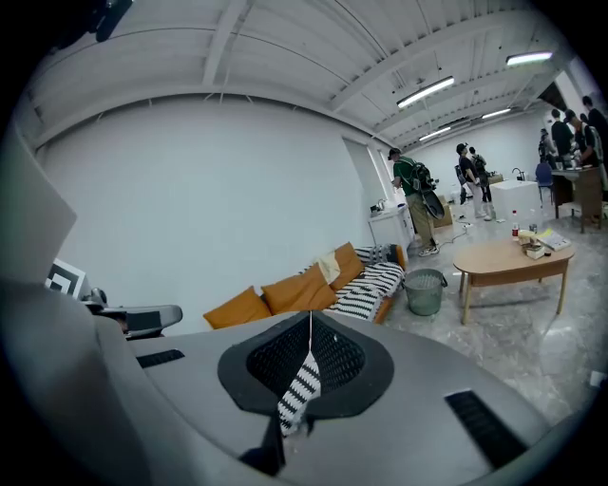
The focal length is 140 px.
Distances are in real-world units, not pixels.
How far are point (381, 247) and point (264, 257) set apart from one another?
1166 millimetres

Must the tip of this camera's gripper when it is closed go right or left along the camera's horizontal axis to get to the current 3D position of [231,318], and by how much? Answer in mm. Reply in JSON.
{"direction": "left", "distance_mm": 497}

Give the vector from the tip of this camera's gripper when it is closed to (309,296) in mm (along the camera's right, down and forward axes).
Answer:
(6, 356, 942)

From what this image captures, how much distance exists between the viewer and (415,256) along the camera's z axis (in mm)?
1976

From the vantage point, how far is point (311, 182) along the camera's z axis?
1.606 meters

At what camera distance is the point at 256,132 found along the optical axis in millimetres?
1252

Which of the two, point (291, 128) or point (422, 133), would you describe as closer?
point (291, 128)

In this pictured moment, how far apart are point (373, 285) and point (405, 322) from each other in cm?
44.7

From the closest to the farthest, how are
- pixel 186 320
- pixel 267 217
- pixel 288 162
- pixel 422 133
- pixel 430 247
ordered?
pixel 186 320, pixel 267 217, pixel 288 162, pixel 430 247, pixel 422 133

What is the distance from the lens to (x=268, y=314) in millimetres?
941

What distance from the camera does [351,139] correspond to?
264.9 centimetres

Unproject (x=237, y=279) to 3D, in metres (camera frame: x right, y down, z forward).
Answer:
(-0.552, 0.281, 1.008)

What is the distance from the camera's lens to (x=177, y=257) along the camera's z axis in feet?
2.538

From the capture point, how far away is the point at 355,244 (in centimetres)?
196.6

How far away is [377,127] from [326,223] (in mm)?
3407

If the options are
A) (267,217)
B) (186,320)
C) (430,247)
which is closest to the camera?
(186,320)

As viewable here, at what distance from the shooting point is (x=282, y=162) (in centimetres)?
140.4

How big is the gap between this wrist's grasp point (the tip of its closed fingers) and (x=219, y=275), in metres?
1.070

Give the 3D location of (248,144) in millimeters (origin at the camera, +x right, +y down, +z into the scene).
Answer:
(-599, -966, 1185)

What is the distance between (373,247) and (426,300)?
749mm

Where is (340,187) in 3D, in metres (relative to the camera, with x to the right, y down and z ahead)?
(0.444, -0.791, 1.942)

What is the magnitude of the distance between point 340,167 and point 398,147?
4.374 metres

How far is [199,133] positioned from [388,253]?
2123 mm

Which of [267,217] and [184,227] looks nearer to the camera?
[184,227]

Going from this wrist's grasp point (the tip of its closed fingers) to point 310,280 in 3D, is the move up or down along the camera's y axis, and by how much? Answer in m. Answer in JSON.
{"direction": "down", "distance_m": 0.246}

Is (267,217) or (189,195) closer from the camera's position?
(189,195)

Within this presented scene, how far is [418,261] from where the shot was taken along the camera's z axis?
1824 millimetres
